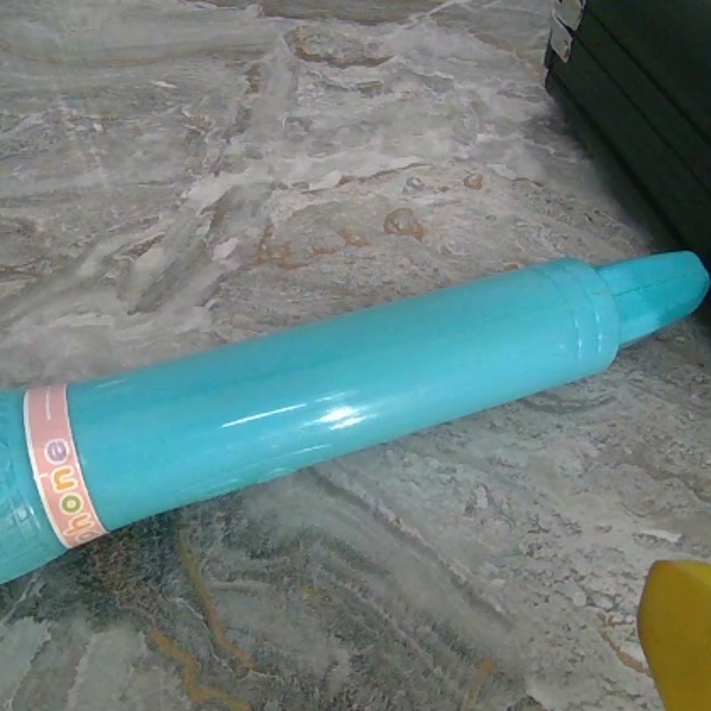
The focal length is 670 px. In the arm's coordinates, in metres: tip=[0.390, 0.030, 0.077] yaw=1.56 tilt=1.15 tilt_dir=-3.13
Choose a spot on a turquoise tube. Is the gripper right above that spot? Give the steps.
Turquoise tube: pixel (251, 420)
Where the gripper would land: (315, 704)
Error right in the picture: about -0.013 m
Error up in the picture: about 0.050 m
Picture right, in the arm's axes = (cos(yaw), sin(yaw)) = (cos(1.56), sin(1.56)) = (0.011, 1.000)
Picture up, in the arm's axes = (-sin(yaw), cos(yaw)) = (-1.000, 0.011)
Move = error right * picture right + error up * picture up = -0.013 * (0.011, 1.000) + 0.050 * (-1.000, 0.011) = (-0.050, -0.012) m
Target = tip + move = (0.390, 0.030) + (-0.050, -0.012) = (0.340, 0.018) m
Distance to move = sqrt((-0.050)^2 + (-0.012)^2) = 0.051 m
Lined up (within 0.02 m)? 0.051 >= 0.02, so no
